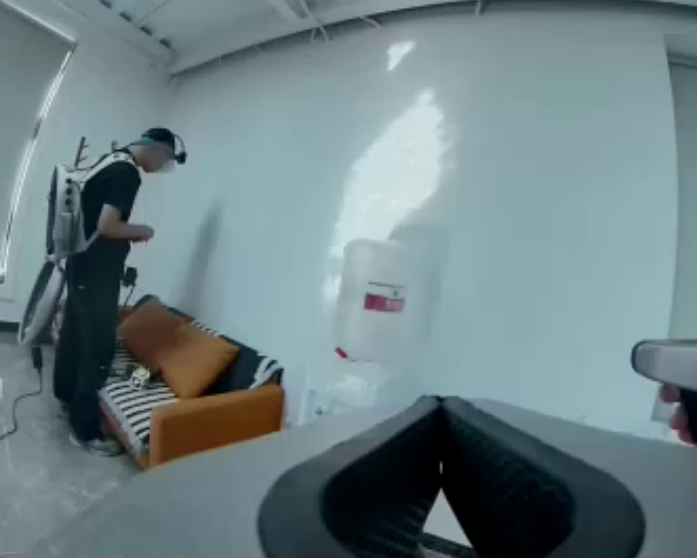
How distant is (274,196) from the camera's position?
188.1 cm

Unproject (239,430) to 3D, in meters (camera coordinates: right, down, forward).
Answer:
(-0.527, 0.700, 1.463)

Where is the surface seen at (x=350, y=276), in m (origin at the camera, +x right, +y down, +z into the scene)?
(0.007, -0.008, 1.205)

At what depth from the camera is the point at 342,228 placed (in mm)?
1589

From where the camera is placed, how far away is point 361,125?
1595 mm

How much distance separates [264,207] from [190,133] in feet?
4.49

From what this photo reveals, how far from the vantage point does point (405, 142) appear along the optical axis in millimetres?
1437

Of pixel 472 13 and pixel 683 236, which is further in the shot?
pixel 472 13

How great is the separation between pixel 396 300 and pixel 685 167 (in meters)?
1.34

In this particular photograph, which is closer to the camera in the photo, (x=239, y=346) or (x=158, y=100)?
(x=239, y=346)

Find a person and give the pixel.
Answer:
(102,287)

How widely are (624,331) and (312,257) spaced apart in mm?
1454

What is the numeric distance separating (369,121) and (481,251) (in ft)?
3.06

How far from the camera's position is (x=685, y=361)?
0.380 ft

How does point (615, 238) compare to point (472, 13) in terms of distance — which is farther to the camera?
point (472, 13)

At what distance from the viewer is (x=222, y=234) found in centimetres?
212.0

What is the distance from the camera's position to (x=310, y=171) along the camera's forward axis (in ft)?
5.74

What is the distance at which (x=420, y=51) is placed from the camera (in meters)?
1.44
